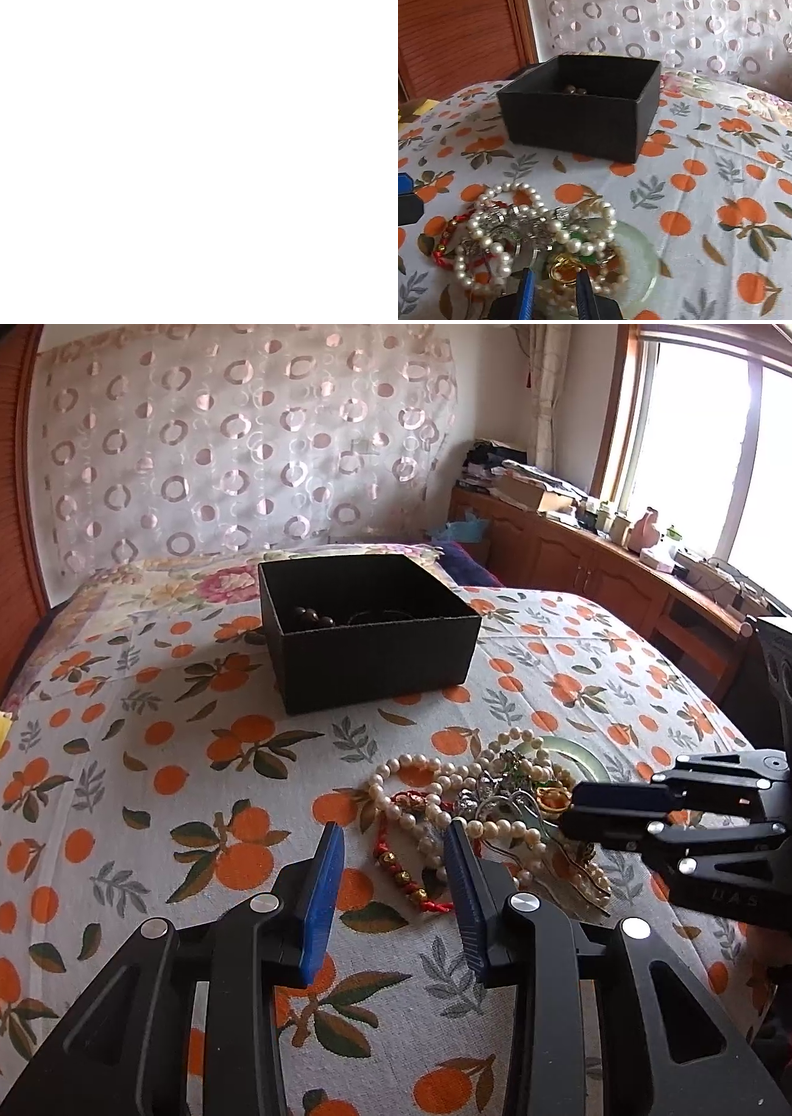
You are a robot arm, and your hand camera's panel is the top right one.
### For this image, determine the depth of the box at pixel <582, 107>.
[A] 19.7 cm [B] 10.2 cm [C] 2.7 cm [D] 5.3 cm
A

### what is distance between the dish at pixel <636, 266> and the box at pixel <582, 107>
[A] 2.8 cm [B] 1.3 cm [C] 12.1 cm [D] 5.8 cm
C

### Tell me which of the dish at pixel <636, 266> and the wooden headboard at pixel <430, 15> is more distant from the lens.
[A] the wooden headboard [B] the dish
A

### Camera-wise, the spot at pixel <432, 223> or the spot at pixel <407, 263>, which is closer?
[A] the spot at pixel <407, 263> [B] the spot at pixel <432, 223>
A

### What is the Euclidean distance between the spot at pixel <612, 126> and the wooden headboard at pixel <430, 15>?
[A] 146.7 cm [B] 98.8 cm
B

### which of the spot at pixel <719, 137> and the spot at pixel <425, 123> does the camera see from farther away
[A] the spot at pixel <719, 137> [B] the spot at pixel <425, 123>
B

